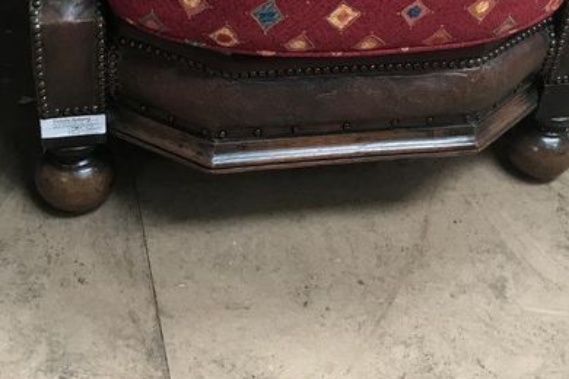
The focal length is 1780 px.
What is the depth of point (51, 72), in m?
1.94
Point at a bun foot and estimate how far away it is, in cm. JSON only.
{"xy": [75, 180], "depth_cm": 201.8}
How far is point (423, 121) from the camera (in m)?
2.00
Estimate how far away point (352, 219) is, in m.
2.10
